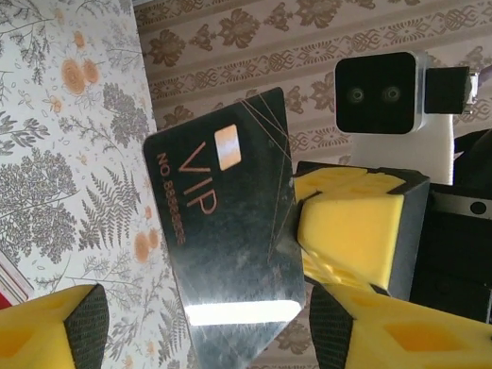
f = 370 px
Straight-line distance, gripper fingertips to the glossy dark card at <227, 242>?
~1.7 cm.

